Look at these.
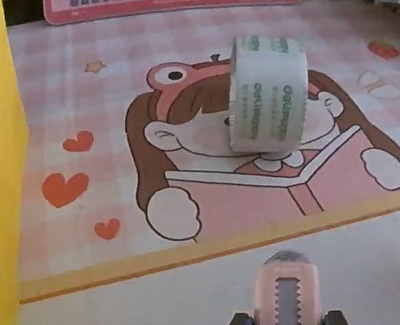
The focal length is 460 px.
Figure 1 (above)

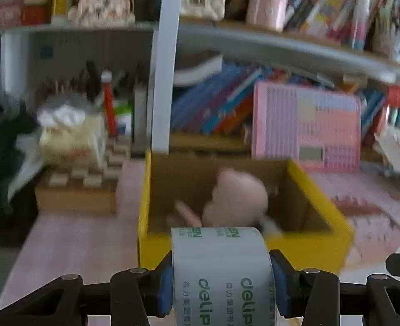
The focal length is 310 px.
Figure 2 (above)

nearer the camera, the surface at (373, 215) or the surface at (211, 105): The surface at (373, 215).
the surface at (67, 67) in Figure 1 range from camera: 42.5 cm.
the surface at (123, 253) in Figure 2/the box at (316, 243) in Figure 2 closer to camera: The box at (316, 243) in Figure 2.
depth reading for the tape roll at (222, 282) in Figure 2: 11.7 cm.
